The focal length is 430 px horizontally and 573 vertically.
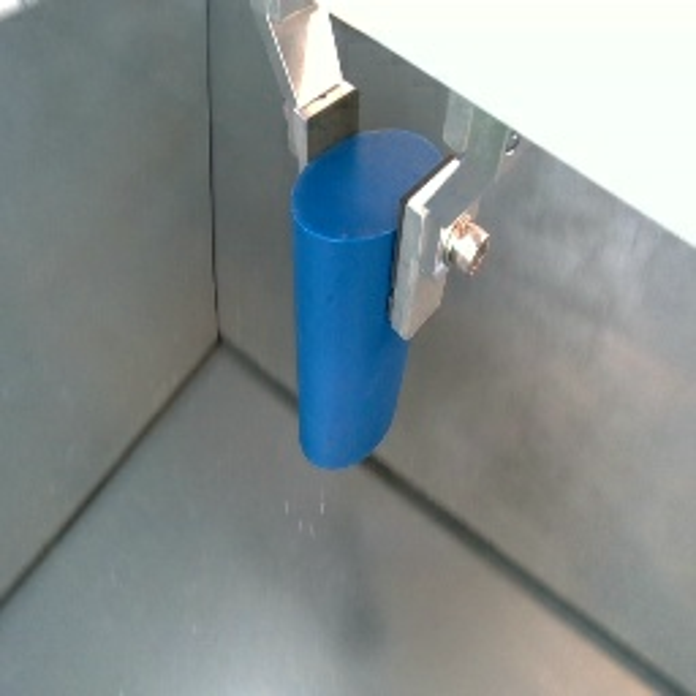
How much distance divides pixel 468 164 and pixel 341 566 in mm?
216

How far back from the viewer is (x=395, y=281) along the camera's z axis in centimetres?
12.9

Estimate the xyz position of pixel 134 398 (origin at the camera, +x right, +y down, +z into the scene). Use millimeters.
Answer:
(-147, 25, 303)

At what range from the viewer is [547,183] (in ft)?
0.833

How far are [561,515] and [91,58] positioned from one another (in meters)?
0.382

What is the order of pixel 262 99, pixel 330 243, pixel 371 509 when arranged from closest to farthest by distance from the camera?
pixel 330 243 → pixel 371 509 → pixel 262 99

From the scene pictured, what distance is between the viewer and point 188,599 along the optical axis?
10.27 inches

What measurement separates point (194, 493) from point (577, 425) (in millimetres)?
248

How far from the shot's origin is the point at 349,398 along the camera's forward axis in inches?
6.40

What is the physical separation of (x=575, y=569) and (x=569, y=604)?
18 millimetres

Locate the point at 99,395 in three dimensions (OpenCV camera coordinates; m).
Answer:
(-0.164, 0.023, 0.289)

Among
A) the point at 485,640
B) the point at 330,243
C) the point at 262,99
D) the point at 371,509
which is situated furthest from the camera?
the point at 262,99

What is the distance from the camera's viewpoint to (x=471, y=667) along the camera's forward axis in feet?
0.807

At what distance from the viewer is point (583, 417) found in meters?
0.248

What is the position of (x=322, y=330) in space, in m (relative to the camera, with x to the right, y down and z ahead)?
(-0.006, -0.005, 0.143)

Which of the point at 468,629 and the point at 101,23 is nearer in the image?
the point at 468,629

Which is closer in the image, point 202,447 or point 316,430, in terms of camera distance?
point 316,430

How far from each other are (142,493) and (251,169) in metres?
0.197

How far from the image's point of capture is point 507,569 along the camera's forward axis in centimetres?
27.3

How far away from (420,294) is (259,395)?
0.226 m

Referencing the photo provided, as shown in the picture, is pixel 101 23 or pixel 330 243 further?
pixel 101 23

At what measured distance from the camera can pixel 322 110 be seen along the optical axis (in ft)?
0.442

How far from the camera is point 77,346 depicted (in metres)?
0.282
